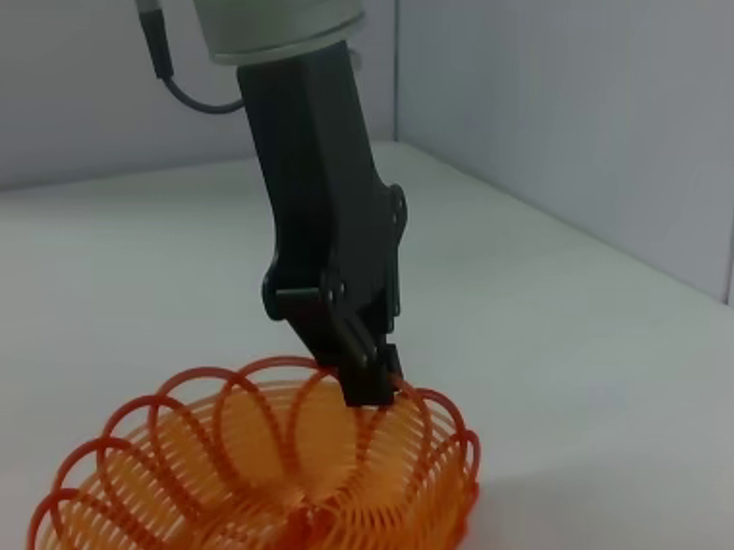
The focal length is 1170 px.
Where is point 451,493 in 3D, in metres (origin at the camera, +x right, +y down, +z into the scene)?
(0.030, 0.077, 0.418)

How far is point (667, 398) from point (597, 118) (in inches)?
8.85

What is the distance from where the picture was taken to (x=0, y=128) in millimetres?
828

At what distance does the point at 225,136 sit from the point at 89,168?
0.11m

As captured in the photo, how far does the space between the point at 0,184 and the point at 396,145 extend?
308 millimetres

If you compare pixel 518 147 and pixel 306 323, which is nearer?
pixel 306 323

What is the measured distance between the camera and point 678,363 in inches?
22.47

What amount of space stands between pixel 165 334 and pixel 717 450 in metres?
0.28

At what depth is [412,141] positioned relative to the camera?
93.8 centimetres

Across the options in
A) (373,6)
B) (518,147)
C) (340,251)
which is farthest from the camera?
(373,6)

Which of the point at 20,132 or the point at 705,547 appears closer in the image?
the point at 705,547

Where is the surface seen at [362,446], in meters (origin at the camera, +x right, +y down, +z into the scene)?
(-0.002, 0.063, 0.433)

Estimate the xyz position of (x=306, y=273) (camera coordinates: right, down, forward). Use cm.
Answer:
(-2.0, -0.1, 38.9)

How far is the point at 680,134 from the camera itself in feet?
2.10

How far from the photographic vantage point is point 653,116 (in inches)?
25.86

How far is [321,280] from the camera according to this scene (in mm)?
386

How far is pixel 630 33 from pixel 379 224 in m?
0.32

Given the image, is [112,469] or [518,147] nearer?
[112,469]

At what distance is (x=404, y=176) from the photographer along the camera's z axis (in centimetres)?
86.4

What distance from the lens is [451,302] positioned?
0.65m

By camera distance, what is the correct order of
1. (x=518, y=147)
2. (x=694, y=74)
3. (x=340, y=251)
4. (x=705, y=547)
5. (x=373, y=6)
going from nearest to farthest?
(x=340, y=251) → (x=705, y=547) → (x=694, y=74) → (x=518, y=147) → (x=373, y=6)

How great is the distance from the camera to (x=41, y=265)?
0.70 metres

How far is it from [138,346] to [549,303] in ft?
0.73
